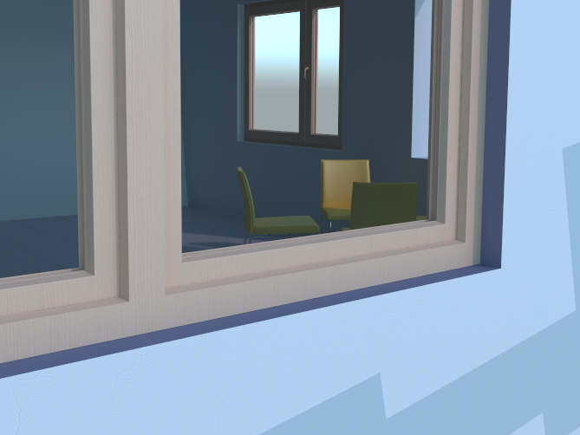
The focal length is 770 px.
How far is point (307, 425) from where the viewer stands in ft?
5.16

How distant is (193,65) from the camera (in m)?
7.73

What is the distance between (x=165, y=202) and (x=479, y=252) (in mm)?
906

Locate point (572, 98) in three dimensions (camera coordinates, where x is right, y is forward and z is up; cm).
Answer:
(76, 202, 32)

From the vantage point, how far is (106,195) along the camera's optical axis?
1.34 m

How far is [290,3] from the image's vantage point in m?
6.50

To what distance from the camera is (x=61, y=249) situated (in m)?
5.74

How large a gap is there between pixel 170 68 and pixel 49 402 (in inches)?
23.4

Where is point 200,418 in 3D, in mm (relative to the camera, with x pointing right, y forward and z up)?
(-159, 1411, -359)

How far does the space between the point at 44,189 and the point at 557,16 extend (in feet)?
19.8

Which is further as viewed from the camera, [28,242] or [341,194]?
[28,242]

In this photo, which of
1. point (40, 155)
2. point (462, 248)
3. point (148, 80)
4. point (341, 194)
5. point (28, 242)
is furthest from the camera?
point (40, 155)

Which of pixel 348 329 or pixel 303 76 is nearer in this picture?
pixel 348 329

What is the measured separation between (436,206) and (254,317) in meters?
0.65

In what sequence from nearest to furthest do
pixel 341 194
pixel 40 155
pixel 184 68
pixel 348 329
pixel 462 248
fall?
pixel 348 329 < pixel 462 248 < pixel 341 194 < pixel 40 155 < pixel 184 68

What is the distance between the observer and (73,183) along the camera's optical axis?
7.34 m

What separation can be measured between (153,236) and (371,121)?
4545 millimetres

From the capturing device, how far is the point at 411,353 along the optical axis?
1743 millimetres

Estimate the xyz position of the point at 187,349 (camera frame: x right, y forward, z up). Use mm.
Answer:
(-178, 1375, -231)

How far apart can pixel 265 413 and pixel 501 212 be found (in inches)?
31.4

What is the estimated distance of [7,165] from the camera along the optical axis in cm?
698

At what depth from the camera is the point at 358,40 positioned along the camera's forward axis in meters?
5.81

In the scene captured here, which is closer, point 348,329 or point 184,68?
point 348,329
